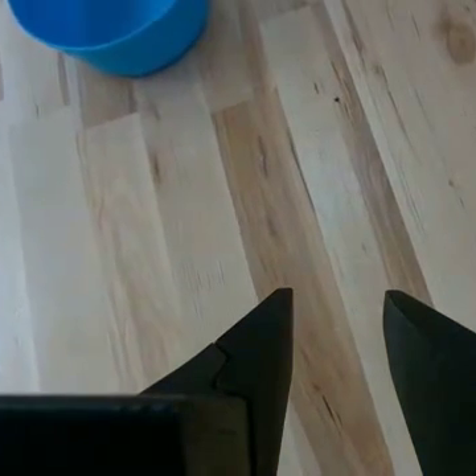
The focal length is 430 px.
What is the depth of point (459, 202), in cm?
23.1
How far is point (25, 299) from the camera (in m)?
0.258
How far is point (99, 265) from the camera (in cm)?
25.5
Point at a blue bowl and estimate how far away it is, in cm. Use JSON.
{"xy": [122, 45], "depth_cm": 23.2}
